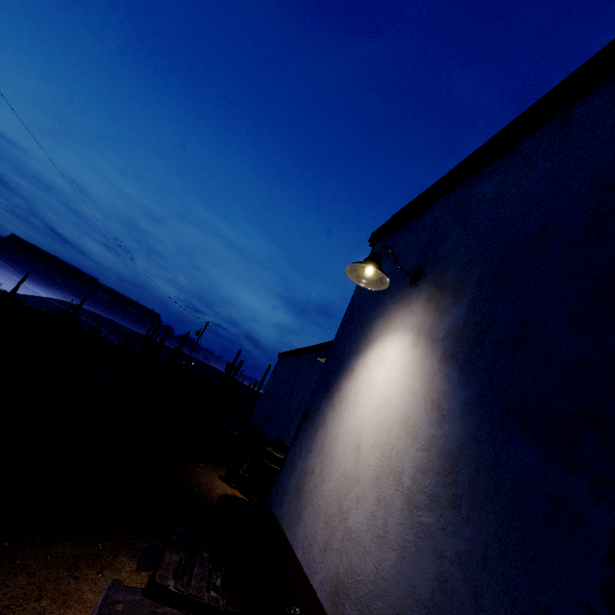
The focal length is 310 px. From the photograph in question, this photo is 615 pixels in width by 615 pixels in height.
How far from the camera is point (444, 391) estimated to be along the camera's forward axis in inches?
82.4

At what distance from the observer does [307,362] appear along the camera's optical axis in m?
10.7

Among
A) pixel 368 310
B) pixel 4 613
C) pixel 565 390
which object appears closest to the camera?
pixel 565 390

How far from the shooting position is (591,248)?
1659 mm

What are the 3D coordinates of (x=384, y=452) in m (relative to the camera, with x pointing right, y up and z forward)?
(0.59, -1.09, 2.33)

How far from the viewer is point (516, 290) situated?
6.47 ft

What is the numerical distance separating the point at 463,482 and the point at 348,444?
4.30 ft

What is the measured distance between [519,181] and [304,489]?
11.3 ft

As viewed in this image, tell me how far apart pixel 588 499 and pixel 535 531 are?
251 mm

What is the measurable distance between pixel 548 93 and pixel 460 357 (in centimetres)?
242

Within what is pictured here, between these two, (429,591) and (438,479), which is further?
(438,479)

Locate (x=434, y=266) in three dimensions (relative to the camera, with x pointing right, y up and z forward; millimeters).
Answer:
(1254, 402, 3027)

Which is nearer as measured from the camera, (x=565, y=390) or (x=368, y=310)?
(x=565, y=390)

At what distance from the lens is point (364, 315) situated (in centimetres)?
399

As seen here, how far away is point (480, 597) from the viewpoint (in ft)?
4.33

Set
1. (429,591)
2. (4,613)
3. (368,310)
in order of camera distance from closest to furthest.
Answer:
(429,591), (4,613), (368,310)

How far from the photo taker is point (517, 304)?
1.91 meters

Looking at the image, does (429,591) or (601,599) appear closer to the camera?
(601,599)

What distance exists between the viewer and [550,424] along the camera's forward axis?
1412 mm

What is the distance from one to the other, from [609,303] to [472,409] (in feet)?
2.81

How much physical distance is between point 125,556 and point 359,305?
3753 mm

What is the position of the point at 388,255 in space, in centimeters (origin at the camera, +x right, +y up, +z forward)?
(114, 73, 430)

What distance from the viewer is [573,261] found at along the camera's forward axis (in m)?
1.72
